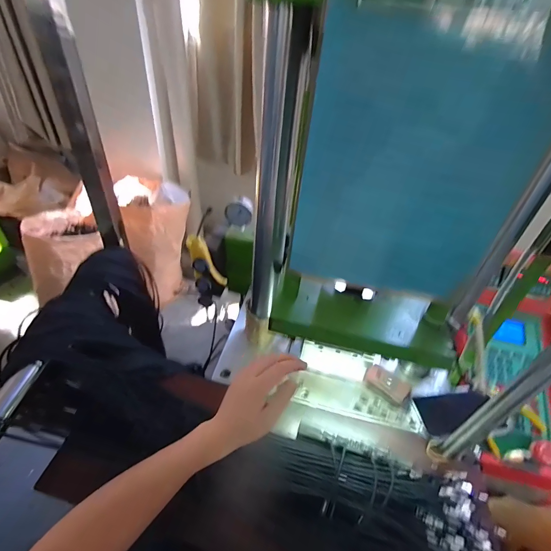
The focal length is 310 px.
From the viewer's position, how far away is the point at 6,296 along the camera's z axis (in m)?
2.00

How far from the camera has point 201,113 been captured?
6.690 ft

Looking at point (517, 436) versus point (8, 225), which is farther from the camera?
point (8, 225)

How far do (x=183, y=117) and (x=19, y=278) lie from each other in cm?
159.4

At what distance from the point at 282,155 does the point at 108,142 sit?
1.47 metres

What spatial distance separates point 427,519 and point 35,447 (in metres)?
0.56

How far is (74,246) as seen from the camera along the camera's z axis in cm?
119.0

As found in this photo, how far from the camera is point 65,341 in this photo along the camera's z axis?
1.646 ft

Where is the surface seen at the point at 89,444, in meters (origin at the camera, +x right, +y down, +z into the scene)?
(-0.310, 0.280, 0.513)

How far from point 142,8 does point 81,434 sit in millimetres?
1737

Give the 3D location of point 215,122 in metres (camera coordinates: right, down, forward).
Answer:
(-0.402, -1.008, 2.035)

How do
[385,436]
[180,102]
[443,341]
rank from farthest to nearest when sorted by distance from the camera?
1. [180,102]
2. [385,436]
3. [443,341]

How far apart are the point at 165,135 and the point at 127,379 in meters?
1.61

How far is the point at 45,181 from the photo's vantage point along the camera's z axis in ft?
6.96

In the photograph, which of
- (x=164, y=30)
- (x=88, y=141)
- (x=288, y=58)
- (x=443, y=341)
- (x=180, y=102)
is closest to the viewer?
(x=288, y=58)

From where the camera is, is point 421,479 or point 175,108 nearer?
point 421,479

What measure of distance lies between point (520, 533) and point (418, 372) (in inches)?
17.92

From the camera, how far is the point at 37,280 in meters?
1.19

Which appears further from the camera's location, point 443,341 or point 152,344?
point 152,344

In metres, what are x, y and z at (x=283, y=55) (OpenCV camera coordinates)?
(0.008, -0.255, 0.360)

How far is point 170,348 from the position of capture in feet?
6.01

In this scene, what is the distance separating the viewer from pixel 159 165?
1796 mm

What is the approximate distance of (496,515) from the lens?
0.77m
